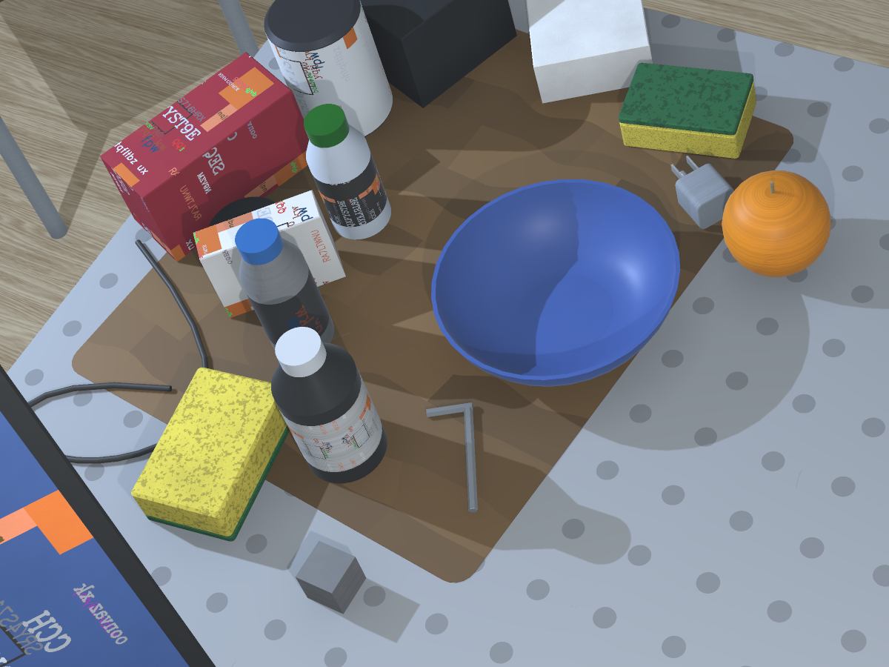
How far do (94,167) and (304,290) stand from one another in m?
1.658

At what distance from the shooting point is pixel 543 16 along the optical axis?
1.385 meters

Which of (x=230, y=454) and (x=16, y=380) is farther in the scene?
(x=16, y=380)

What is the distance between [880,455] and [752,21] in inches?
65.33

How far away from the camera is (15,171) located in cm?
262.8

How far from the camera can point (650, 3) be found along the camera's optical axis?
2774mm

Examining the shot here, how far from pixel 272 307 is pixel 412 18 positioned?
0.875ft

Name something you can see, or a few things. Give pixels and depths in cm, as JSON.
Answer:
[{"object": "bottle", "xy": [327, 407], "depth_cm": 115.6}]

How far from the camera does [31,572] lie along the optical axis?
0.788m

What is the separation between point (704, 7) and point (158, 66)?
0.877 m

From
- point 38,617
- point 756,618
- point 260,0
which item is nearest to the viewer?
point 38,617

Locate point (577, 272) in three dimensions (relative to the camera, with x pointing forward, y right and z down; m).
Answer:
(1.281, 0.094, -0.043)

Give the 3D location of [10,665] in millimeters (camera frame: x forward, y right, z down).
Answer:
(829, -198, 152)

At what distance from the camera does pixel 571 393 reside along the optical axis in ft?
4.024

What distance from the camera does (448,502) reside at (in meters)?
1.197

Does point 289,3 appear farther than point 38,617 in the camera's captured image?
Yes

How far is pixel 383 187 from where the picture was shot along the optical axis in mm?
1341

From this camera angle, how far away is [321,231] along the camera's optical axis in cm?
128.6
